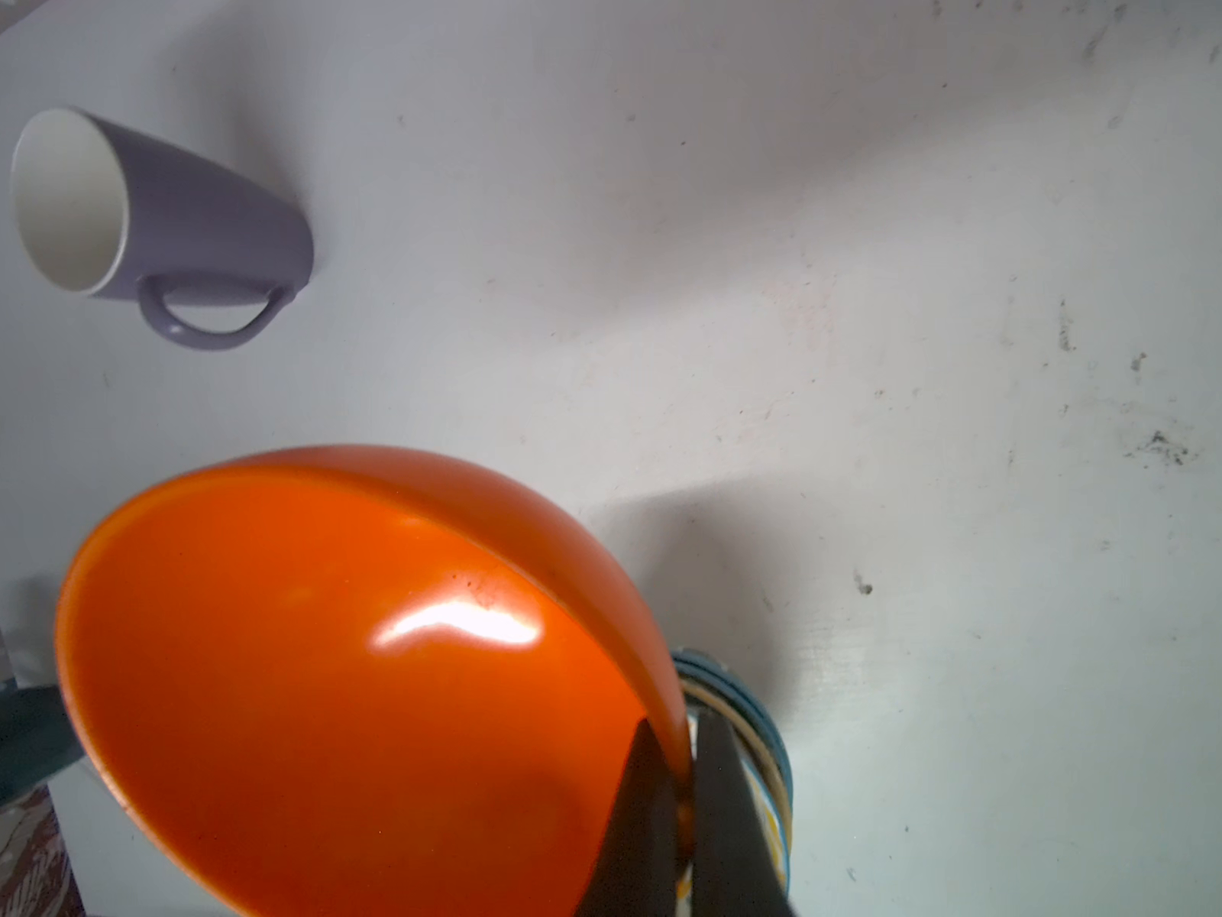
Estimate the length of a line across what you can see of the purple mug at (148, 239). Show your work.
True span ≈ 7.9 cm
Opposite edges: (120, 300), (191, 152)
Span in the image = sqrt((191 - 120)^2 + (300 - 152)^2) = 164 px
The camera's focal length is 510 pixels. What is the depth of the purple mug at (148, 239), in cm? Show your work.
Distance = focal length * true span / span in the image = 510 * 7.9 / 164 = 24.6 cm
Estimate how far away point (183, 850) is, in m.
0.100
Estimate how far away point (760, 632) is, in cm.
28.9
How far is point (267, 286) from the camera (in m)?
0.310
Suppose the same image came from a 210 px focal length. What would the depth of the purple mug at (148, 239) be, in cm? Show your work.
Distance = focal length * true span / span in the image = 210 * 7.9 / 164 = 10.1 cm
